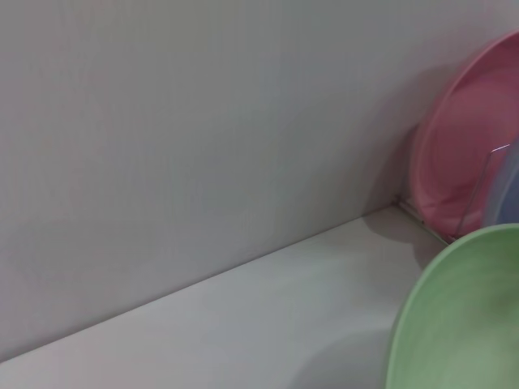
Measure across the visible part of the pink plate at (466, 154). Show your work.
Physical size ≈ 17.5 cm
Opposite edges: (429, 228), (509, 35)
Size in pixels = √((509 − 429)² + (228 − 35)²) = 209 px
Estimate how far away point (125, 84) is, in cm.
30.5
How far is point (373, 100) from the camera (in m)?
0.43
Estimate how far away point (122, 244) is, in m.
0.38
